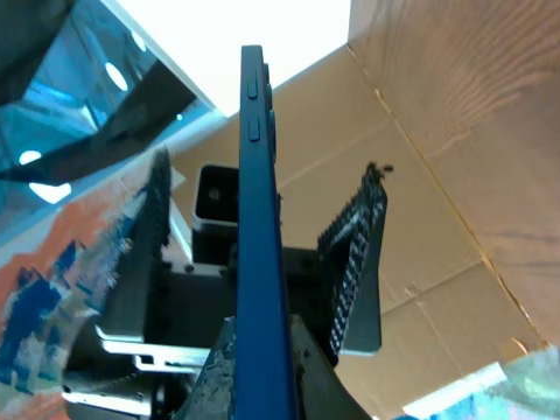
1. How far into the scene is pixel (x=508, y=203), counting from the camera (inches)? A rough figure will do. Digits only.
25
2. If you measured from the camera, would pixel (x=163, y=142) or pixel (x=377, y=64) be closer?
pixel (x=377, y=64)
3. How do pixel (x=378, y=364) and pixel (x=448, y=28) compare, which is closer to the camera?
pixel (x=448, y=28)
4. What's the depth of pixel (x=11, y=270) in this frame (inches)? A rough figure will do. Digits only.
38
